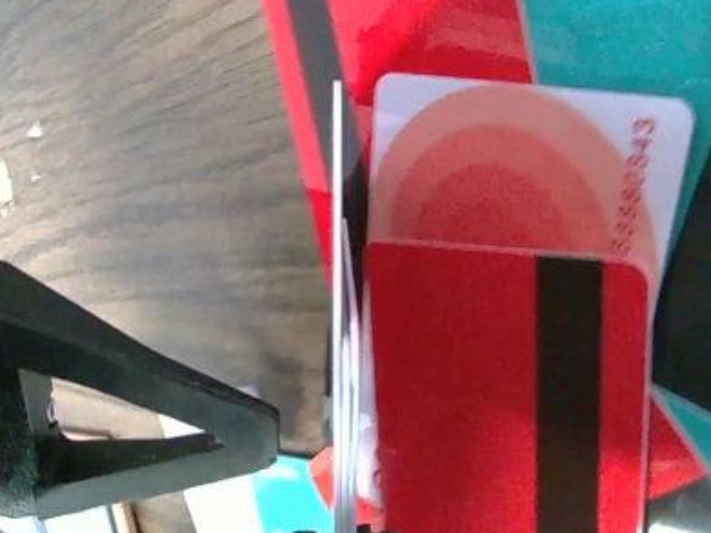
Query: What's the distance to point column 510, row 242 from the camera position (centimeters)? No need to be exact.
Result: ~11 centimeters.
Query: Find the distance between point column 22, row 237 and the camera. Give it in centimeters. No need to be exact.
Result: ~26 centimeters.
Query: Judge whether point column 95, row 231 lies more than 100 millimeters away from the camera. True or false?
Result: True.
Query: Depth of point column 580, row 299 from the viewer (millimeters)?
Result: ~104 millimeters.
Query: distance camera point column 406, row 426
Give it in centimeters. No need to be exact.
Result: ~13 centimeters.
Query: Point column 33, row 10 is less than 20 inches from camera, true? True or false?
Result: True.
